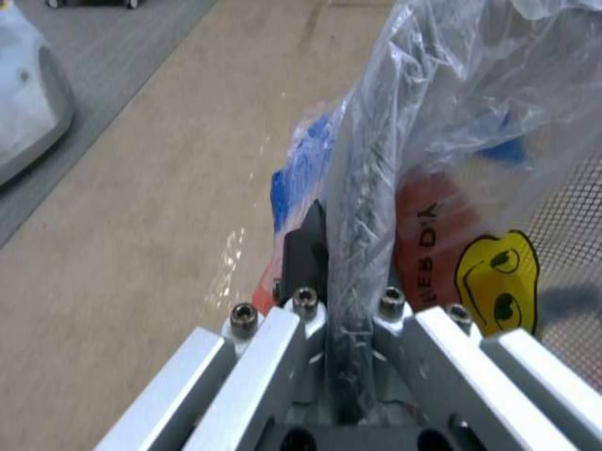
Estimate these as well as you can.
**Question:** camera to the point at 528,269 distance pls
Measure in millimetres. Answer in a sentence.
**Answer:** The distance between the lens and the point at 528,269 is 192 millimetres.

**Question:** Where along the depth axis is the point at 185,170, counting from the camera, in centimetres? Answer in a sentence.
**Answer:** The point at 185,170 appears at a camera distance of 80.7 centimetres.

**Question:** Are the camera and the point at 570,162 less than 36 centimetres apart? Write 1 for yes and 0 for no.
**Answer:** 1

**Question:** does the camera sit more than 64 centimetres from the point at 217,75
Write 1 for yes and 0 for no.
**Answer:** 1

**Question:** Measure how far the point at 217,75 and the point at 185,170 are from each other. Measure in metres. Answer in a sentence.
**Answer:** Measured point to point, the point at 217,75 and the point at 185,170 are 0.414 metres apart.

